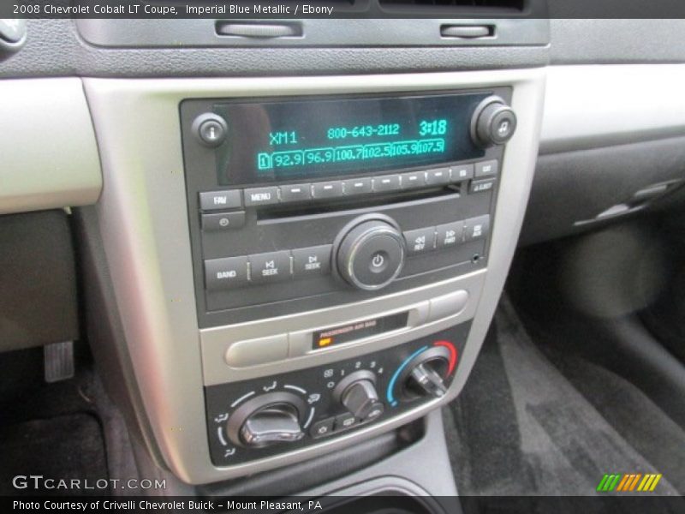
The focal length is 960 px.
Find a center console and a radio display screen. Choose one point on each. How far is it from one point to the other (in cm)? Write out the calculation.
Center console: pixel (306, 250), depth: about 59.8 cm
Radio display screen: pixel (342, 137), depth: about 57.8 cm
Gap across the image: about 7.2 cm
Depth gap = 59.8 - 57.8 = 2.0 cm
Total distance = sqrt(gap across the image^2 + depth gap^2) = sqrt(7.2^2 + 2.0^2) = 7.5 cm
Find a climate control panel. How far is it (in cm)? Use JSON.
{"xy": [328, 399], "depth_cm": 69.1}
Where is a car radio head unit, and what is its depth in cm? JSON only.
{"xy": [337, 195], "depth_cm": 58.7}
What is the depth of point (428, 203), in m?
0.63
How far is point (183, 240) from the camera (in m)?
0.56
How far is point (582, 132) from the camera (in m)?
0.75
